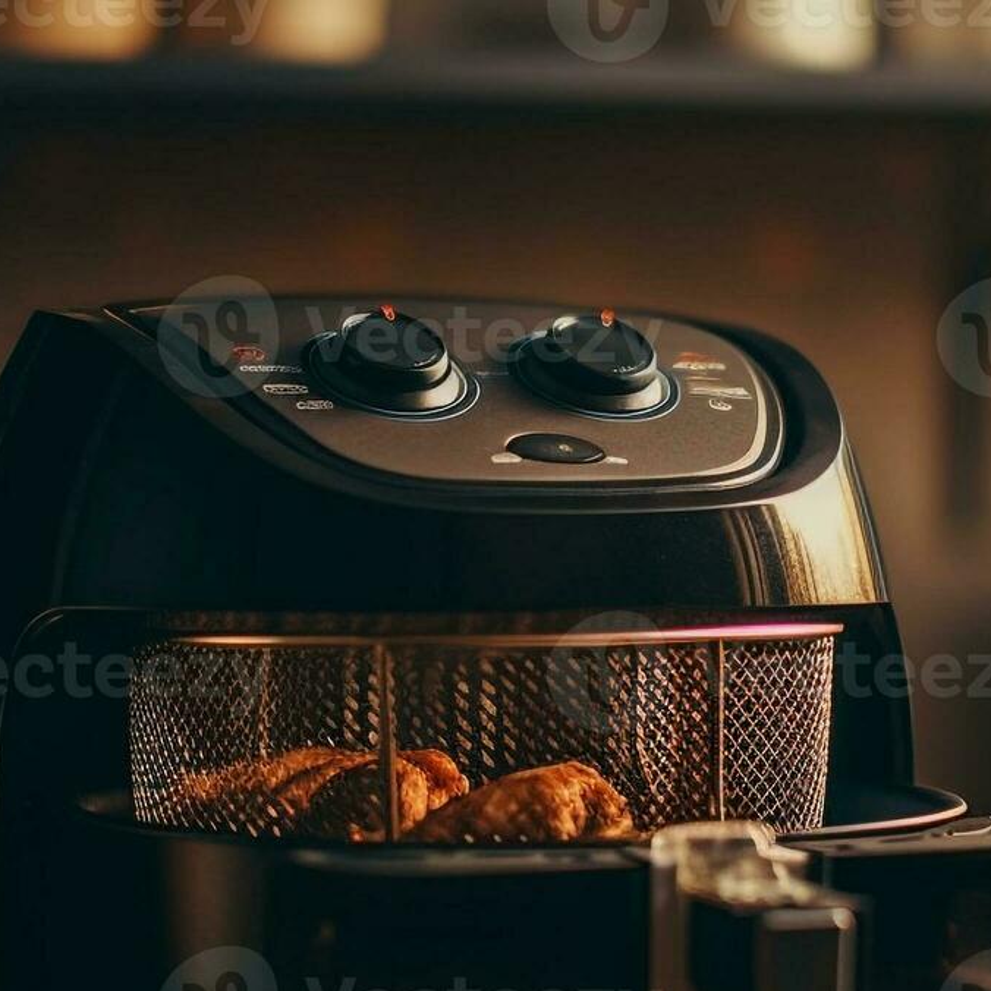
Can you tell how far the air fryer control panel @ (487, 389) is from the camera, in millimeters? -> 1085
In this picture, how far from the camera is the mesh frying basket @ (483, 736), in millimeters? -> 1061
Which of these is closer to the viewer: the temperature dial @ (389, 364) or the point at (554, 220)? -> temperature dial @ (389, 364)
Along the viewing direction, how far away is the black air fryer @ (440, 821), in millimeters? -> 1032
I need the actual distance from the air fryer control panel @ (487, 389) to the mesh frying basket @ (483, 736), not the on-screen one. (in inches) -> 3.8
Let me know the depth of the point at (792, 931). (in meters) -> 0.920
